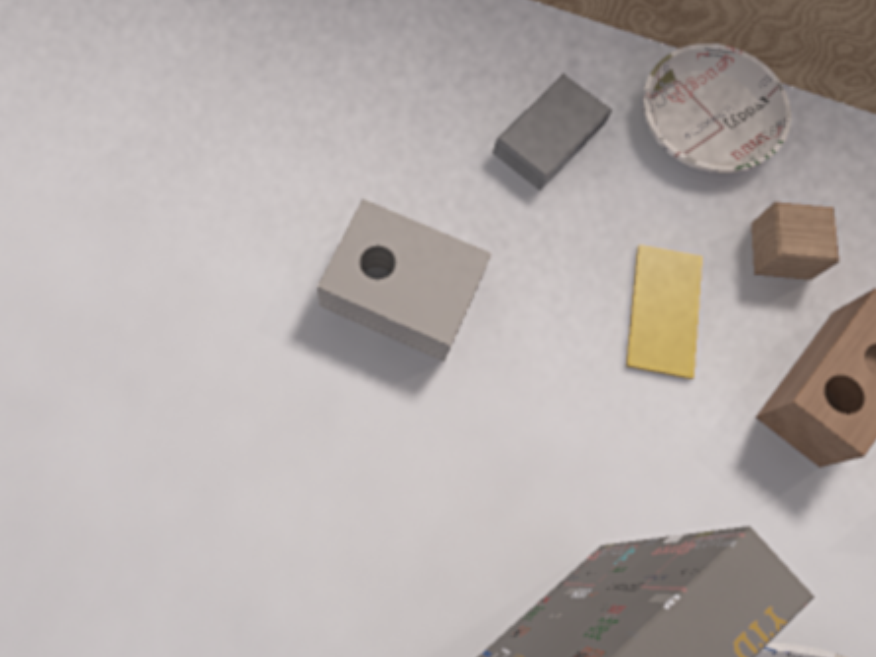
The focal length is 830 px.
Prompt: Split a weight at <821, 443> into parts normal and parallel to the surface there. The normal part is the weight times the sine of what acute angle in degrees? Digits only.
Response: 0

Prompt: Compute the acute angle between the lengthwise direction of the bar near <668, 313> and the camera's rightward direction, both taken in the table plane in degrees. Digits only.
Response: 80

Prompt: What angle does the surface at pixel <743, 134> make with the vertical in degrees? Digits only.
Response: 90

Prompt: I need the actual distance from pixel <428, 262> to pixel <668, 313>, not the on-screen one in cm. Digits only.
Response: 12.4

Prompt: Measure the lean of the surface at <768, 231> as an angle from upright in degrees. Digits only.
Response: 2

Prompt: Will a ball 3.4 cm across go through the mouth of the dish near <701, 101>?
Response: Yes

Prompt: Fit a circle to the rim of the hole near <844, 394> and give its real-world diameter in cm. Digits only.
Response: 1.8

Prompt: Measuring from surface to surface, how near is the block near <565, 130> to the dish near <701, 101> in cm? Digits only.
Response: 1.8

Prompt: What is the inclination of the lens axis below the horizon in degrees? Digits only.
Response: 73

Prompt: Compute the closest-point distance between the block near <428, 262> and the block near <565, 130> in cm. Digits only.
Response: 5.6

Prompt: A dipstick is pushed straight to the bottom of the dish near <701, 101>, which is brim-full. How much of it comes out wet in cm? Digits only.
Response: 1.1

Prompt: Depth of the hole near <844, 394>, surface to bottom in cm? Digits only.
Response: 2.2

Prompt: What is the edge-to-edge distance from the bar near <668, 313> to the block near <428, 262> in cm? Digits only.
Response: 7.5

